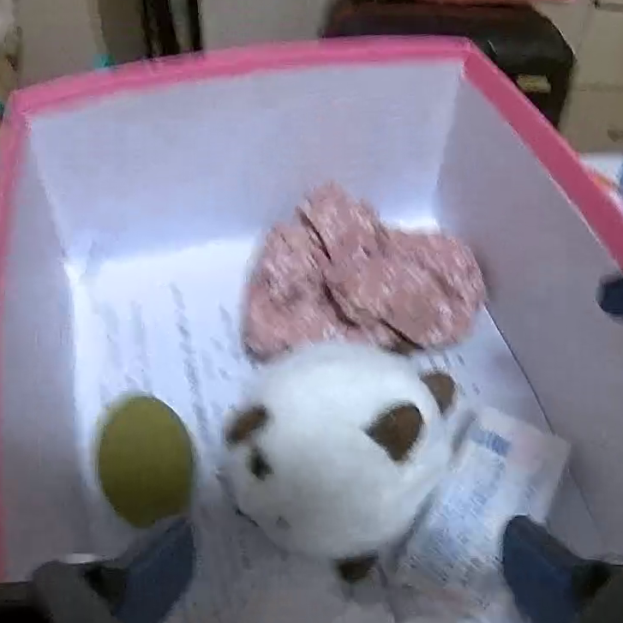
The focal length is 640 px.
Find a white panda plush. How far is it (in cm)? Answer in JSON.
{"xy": [340, 438], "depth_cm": 18.3}
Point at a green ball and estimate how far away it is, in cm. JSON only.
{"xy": [145, 453], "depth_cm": 20.8}
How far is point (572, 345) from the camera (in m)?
0.238
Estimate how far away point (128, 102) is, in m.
0.236
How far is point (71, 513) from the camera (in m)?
0.201
